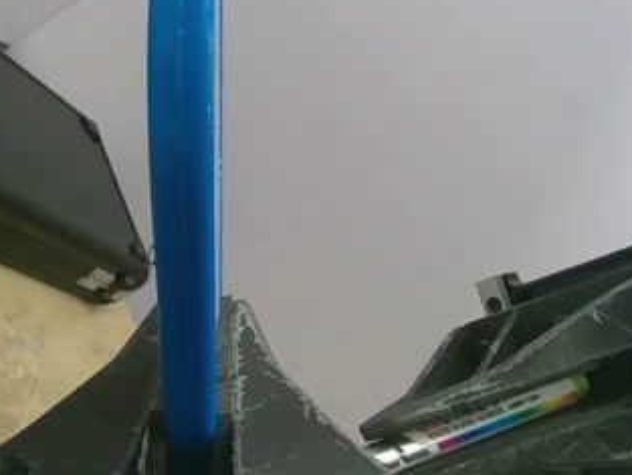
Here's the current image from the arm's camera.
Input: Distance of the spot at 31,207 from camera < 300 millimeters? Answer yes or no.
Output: no
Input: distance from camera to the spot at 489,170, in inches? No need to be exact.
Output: Somewhere near 32 inches.
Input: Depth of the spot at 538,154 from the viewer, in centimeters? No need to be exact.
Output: Roughly 80 centimeters from the viewpoint.
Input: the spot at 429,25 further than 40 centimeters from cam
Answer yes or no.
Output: yes
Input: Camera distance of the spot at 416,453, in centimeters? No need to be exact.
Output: Its depth is about 22 centimeters.
